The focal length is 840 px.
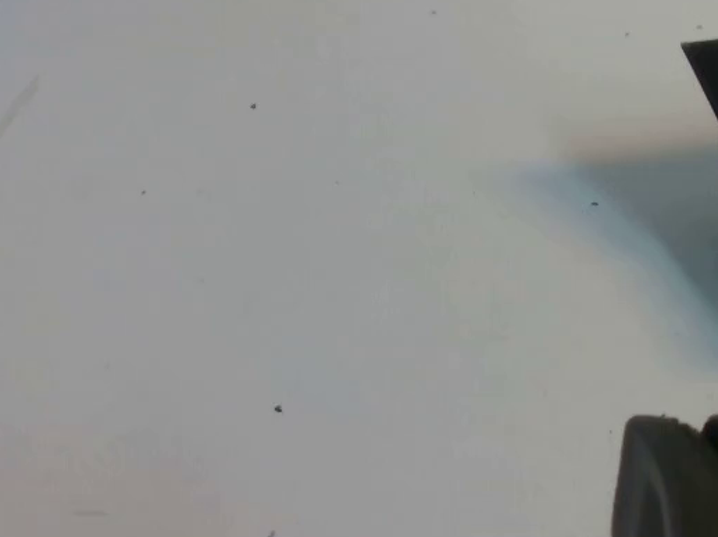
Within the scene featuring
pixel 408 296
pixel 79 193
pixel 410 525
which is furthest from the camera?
pixel 79 193

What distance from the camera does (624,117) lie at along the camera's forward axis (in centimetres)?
45.1

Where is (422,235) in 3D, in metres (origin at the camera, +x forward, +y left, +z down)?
(0.392, -0.030, -0.016)

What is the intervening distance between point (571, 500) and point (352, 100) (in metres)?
0.292

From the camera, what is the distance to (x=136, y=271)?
15.42 inches

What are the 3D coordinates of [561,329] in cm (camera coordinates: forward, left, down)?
(33.5, -8.1, 2.5)

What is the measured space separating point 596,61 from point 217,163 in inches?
9.02

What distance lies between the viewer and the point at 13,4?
651 mm

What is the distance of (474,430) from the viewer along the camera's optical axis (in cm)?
30.2

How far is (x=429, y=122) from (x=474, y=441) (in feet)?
0.730

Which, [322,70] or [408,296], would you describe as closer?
[408,296]

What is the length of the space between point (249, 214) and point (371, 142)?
85mm

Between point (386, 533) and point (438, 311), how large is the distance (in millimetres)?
107

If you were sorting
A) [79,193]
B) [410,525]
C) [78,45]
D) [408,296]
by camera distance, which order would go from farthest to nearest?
[78,45] > [79,193] > [408,296] > [410,525]

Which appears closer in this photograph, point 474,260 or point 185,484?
point 185,484

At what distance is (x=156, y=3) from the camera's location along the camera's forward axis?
63.1cm

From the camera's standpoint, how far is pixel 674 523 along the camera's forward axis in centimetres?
8.3

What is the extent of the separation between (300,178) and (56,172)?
137mm

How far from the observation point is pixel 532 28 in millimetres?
541

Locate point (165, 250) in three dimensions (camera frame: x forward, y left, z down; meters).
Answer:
(0.402, 0.092, -0.009)

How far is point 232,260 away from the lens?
15.40 inches

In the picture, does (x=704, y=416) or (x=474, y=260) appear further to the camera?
(x=474, y=260)

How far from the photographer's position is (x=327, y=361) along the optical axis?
335mm
